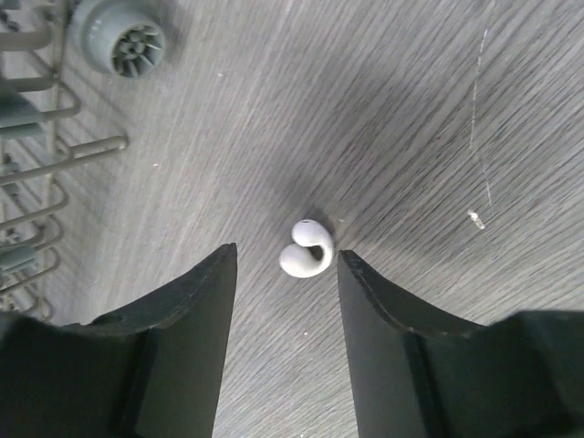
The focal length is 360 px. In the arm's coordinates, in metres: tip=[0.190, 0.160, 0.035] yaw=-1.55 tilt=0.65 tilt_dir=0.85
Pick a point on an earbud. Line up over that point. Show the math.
Earbud: at (298, 262)
Going straight down, the gripper lands at: (304, 245)
Gap right in the image ≈ -0.002 m
Gap up in the image ≈ -0.010 m
Image right, in the arm's axes = (cos(yaw), sin(yaw)) = (cos(-1.55), sin(-1.55)) = (0.021, -1.000)
Image up, in the arm's axes = (-sin(yaw), cos(yaw)) = (1.000, 0.021)
Move = gap right × image right + gap up × image up = -0.002 × (0.021, -1.000) + (-0.010) × (1.000, 0.021) = (-0.010, 0.002) m
Goal = tip + move = (0.190, 0.160) + (-0.010, 0.002) = (0.180, 0.162) m
Length of the move = √((-0.010)² + 0.002²) = 0.010 m
Lined up already (within 0.02 m)? 0.010 < 0.02, so yes
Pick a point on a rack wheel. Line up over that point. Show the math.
Rack wheel: at (119, 36)
Going straight down, the gripper lands at: (304, 245)
Gap right in the image ≈ -0.063 m
Gap up in the image ≈ 0.083 m
Image right, in the arm's axes = (cos(yaw), sin(yaw)) = (cos(-1.55), sin(-1.55)) = (0.021, -1.000)
Image up, in the arm's axes = (-sin(yaw), cos(yaw)) = (1.000, 0.021)
Move = gap right × image right + gap up × image up = -0.063 × (0.021, -1.000) + 0.083 × (1.000, 0.021) = (0.082, 0.065) m
Goal = tip + move = (0.190, 0.160) + (0.082, 0.065) = (0.272, 0.225) m
Length of the move = √(0.082² + 0.065²) = 0.105 m
Lined up already (within 0.02 m)? 0.105 ≥ 0.02, so no
